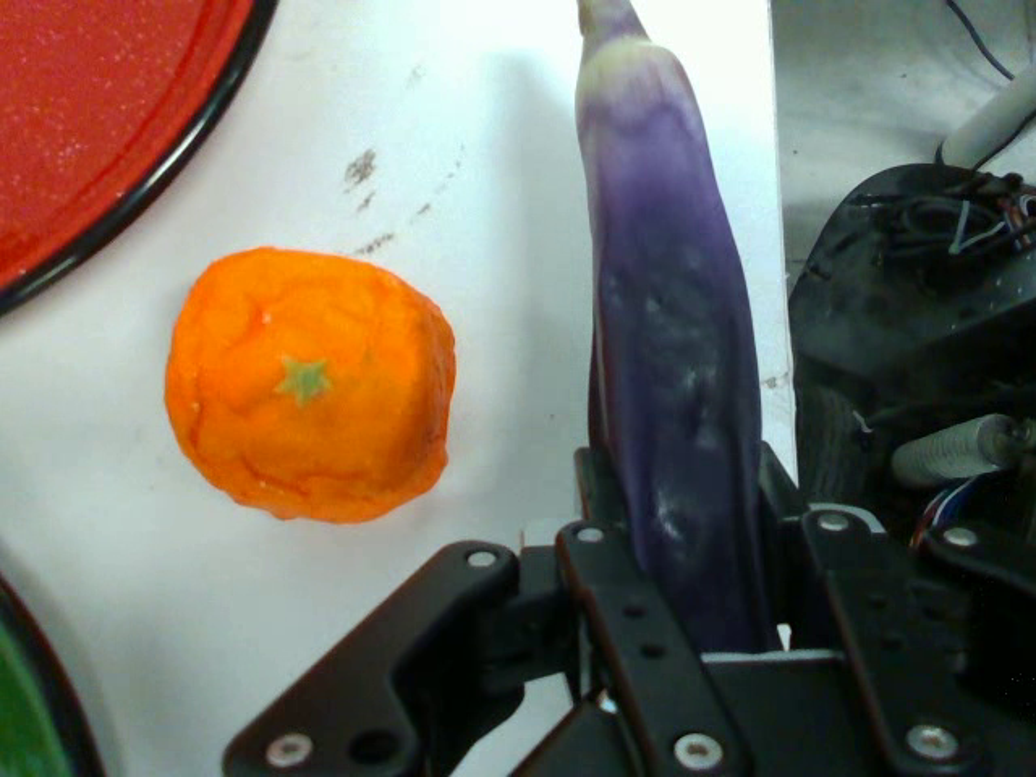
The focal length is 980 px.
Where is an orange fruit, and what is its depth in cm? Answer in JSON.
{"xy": [311, 371], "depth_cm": 19.0}
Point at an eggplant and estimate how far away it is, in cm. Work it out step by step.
Pixel: (674, 373)
Edges: (595, 331), (750, 320)
Apparent span = sqrt((750 - 595)^2 + (331 - 320)^2) = 155 px
Physical span: about 2.8 cm
Distance = focal length * physical span / apparent span = 980 * 2.8 / 155 = 17.7 cm
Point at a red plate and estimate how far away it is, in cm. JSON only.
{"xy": [117, 88], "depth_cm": 25.1}
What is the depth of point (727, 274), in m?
0.179
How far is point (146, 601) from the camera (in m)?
0.229
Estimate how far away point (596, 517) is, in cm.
16.3
